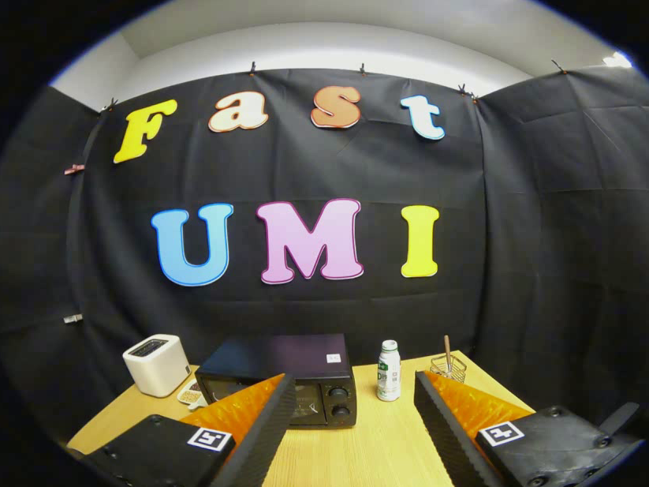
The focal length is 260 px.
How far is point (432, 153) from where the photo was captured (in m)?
0.974

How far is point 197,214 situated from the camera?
84.1 centimetres

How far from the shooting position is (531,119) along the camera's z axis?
71.4cm

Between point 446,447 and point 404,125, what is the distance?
116.9 cm

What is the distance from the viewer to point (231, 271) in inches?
33.50

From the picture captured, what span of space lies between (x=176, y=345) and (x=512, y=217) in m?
1.359

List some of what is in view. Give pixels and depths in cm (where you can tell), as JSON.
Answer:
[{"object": "small wire basket", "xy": [449, 365]}, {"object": "green cap", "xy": [389, 345], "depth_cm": 54.7}, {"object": "white toaster", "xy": [158, 365], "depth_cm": 53.2}, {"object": "black toaster oven", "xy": [292, 354], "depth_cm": 51.6}, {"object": "pale wooden table", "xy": [357, 478]}]

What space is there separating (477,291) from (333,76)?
1291 mm

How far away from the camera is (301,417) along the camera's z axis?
0.429 meters

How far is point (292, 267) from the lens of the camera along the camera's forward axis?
88.1cm

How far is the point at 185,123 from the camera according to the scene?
0.843 m

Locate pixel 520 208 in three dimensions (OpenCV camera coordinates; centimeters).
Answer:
(78.9, -18.9, 83.3)

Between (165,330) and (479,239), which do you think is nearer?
(165,330)

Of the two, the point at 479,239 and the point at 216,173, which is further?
the point at 479,239

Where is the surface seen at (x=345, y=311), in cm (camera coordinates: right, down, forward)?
(7.0, 27.8, 89.4)

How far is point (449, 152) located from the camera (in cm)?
98.2

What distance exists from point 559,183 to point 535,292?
0.513 meters
